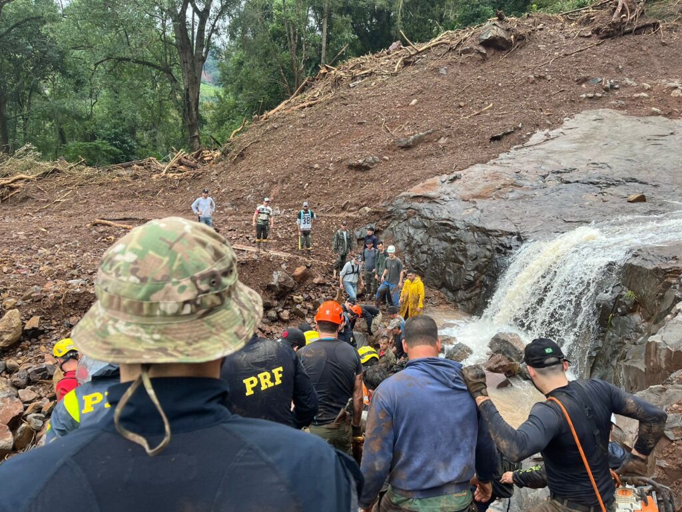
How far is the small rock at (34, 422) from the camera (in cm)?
565.2
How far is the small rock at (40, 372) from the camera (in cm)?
692.2
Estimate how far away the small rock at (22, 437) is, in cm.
534.0
